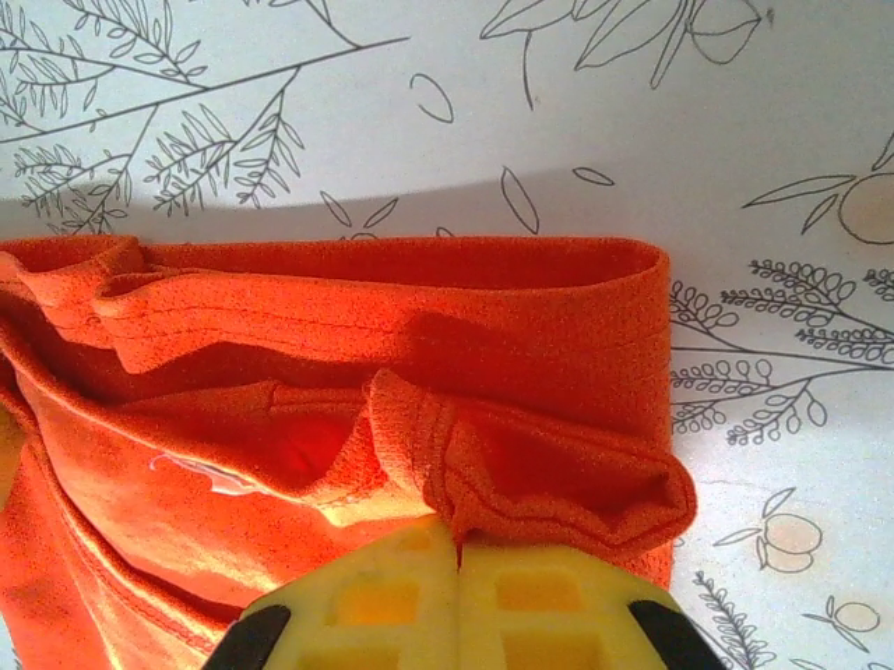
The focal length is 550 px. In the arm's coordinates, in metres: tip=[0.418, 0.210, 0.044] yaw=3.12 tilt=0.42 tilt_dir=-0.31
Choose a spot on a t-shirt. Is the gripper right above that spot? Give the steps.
T-shirt: pixel (461, 462)
Spot straight below the gripper: (509, 457)
Gap right in the image: about 0.003 m
Gap up in the image: about 0.018 m
Image right, in the arm's axes = (cos(yaw), sin(yaw)) = (cos(3.12), sin(3.12)) = (-1.000, 0.022)
Image up, in the arm's axes = (-sin(yaw), cos(yaw)) = (-0.022, -1.000)
Move = gap right * image right + gap up * image up = 0.003 * (-1.000, 0.022) + 0.018 * (-0.022, -1.000) = (-0.003, -0.018) m
New position = tip + move = (0.418, 0.210) + (-0.003, -0.018) = (0.415, 0.192) m
Length of the move = sqrt((-0.003)^2 + (-0.018)^2) = 0.018 m
Lined up (within 0.02 m)? 0.018 < 0.02, so yes
